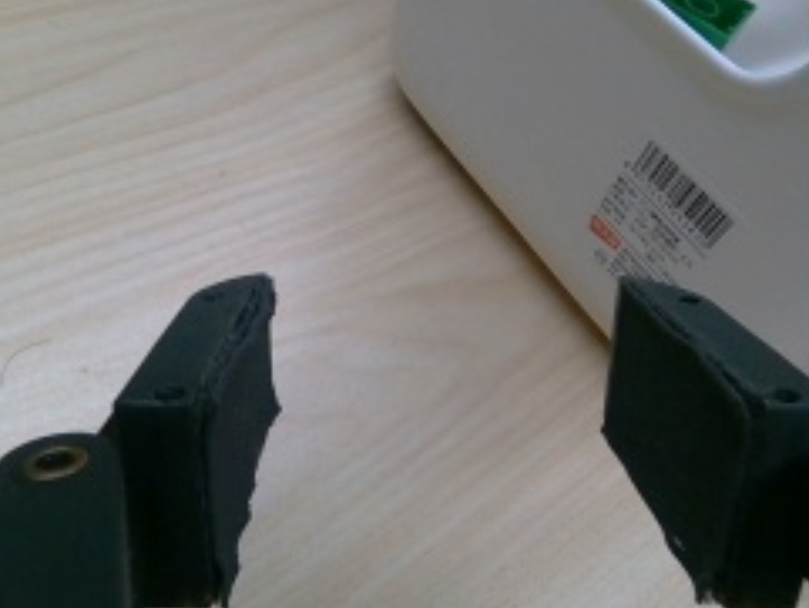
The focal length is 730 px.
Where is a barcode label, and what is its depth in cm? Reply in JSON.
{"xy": [656, 169], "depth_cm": 15.1}
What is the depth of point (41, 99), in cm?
21.1
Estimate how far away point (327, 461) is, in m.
0.165
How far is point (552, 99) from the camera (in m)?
0.170
